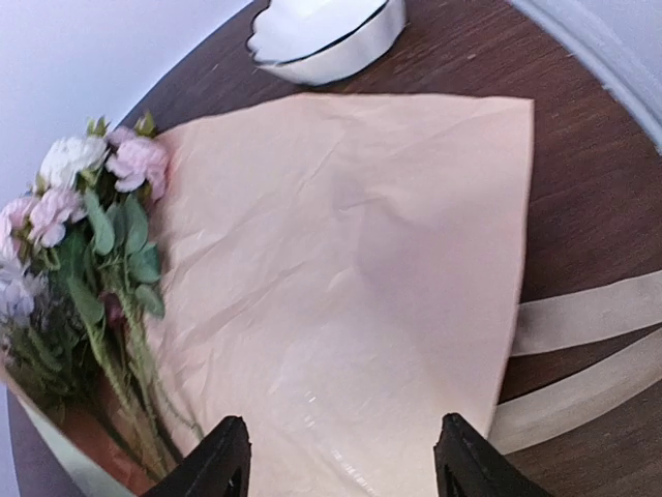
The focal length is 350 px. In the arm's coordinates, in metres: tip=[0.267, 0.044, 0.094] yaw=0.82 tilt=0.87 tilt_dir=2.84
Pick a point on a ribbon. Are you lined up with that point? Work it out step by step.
Ribbon: pixel (590, 311)
Where the gripper would land if lowered straight down: (412, 407)
Error right in the image ≈ 0.090 m
Error up in the image ≈ 0.035 m
Image right, in the arm's axes = (cos(yaw), sin(yaw)) = (cos(0.82), sin(0.82)) = (0.682, 0.731)
Image up, in the arm's axes = (-sin(yaw), cos(yaw)) = (-0.731, 0.682)
Move = error right × image right + error up × image up = 0.090 × (0.682, 0.731) + 0.035 × (-0.731, 0.682) = (0.036, 0.090) m
Goal = tip + move = (0.267, 0.044) + (0.036, 0.090) = (0.303, 0.134) m
Distance to move = √(0.036² + 0.090²) = 0.097 m
Lined up (within 0.02 m)? 0.097 ≥ 0.02, so no
